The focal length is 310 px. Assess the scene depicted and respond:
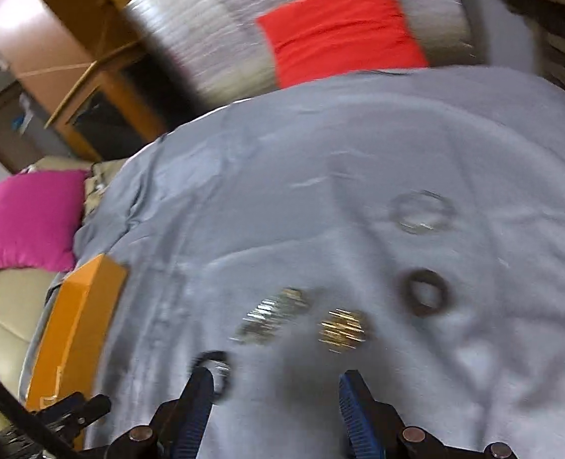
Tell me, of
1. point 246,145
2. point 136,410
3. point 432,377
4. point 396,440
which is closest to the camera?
point 396,440

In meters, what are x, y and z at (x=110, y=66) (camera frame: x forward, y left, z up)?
(0.808, 0.549, 0.577)

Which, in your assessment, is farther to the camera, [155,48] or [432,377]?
[155,48]

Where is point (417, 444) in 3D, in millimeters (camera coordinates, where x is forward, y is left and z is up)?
(62, -38, -55)

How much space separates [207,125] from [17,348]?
762mm

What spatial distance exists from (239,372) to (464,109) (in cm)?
45.8

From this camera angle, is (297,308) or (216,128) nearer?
(297,308)

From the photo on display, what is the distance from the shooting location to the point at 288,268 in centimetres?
33.1

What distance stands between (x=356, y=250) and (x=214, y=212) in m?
0.294

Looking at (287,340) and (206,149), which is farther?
(206,149)

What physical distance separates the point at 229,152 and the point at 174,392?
0.489 metres

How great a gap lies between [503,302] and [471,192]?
133 mm

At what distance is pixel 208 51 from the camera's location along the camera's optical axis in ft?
3.024

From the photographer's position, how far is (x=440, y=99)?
42.2cm

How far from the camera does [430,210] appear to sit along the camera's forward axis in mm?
291

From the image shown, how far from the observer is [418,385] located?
0.183 meters

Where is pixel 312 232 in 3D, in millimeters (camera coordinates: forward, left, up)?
(351, -34, -3)

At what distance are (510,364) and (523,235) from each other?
12.8cm

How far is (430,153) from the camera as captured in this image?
0.353 meters

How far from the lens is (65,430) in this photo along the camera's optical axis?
15.9cm

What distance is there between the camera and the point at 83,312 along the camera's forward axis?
0.396 meters

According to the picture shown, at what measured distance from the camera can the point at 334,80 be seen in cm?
65.6

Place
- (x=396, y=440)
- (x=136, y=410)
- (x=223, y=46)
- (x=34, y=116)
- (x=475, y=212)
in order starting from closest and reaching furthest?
(x=396, y=440)
(x=475, y=212)
(x=136, y=410)
(x=223, y=46)
(x=34, y=116)
